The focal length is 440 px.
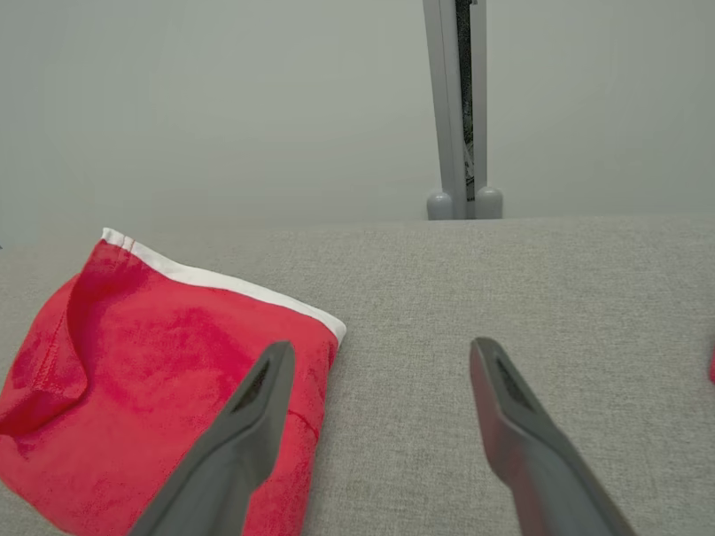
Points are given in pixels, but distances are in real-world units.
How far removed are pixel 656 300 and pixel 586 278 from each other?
43 millimetres

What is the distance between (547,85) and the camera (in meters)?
0.55

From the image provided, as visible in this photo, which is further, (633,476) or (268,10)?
(268,10)

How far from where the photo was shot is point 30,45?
2.225 ft

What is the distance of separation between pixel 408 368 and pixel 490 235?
0.509ft

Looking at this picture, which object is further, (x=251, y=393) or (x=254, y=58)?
(x=254, y=58)

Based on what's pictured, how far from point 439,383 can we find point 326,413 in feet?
0.22

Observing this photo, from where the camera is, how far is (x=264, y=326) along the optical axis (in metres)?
0.24

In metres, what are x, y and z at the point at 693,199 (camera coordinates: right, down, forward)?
(0.454, -0.094, 0.574)

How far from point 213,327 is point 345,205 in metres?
0.50

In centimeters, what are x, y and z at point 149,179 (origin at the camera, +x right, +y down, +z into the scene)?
(-35.7, -15.0, 78.2)

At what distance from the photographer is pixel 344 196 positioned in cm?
70.9

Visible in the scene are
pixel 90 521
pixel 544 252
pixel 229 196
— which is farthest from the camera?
pixel 229 196

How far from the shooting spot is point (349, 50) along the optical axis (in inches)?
22.64

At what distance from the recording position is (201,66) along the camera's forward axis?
0.64 meters

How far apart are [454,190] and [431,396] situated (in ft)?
1.56

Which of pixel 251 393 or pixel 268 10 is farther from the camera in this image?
pixel 268 10

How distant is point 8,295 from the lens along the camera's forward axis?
450mm

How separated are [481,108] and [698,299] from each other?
41.0 cm

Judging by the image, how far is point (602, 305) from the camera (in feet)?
0.85

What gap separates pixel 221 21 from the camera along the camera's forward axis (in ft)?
1.95

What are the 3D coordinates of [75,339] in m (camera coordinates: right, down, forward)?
(-0.148, 0.038, 0.231)

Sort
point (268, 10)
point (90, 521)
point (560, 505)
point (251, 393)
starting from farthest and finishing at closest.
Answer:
point (268, 10) → point (90, 521) → point (251, 393) → point (560, 505)
